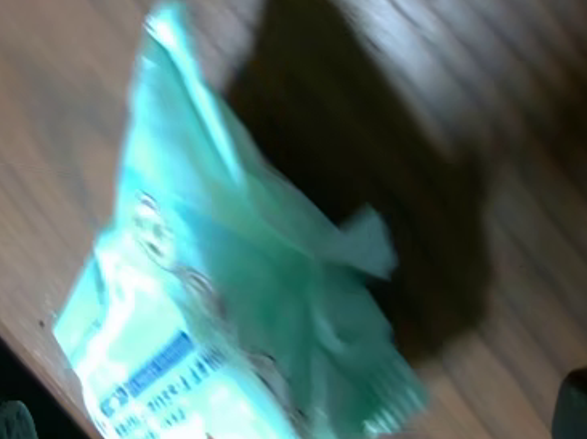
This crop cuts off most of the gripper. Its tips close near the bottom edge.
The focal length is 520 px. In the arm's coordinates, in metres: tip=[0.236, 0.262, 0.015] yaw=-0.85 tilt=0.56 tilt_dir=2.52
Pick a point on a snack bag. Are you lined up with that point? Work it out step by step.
Snack bag: at (222, 329)
Spot straight below the gripper: (282, 435)
Gap right in the image: about -0.010 m
Gap up in the image: about 0.022 m
Image right, in the arm's axes = (cos(yaw), sin(yaw)) = (cos(-0.85), sin(-0.85)) = (0.660, -0.751)
Image up, in the arm's axes = (-sin(yaw), cos(yaw)) = (0.751, 0.660)
Move = gap right * image right + gap up * image up = -0.010 * (0.660, -0.751) + 0.022 * (0.751, 0.660) = (0.010, 0.022) m
Target = tip + move = (0.236, 0.262) + (0.010, 0.022) = (0.246, 0.284) m
Length of the move = sqrt(0.010^2 + 0.022^2) = 0.024 m
Lined up (within 0.02 m)? 0.024 >= 0.02, so no
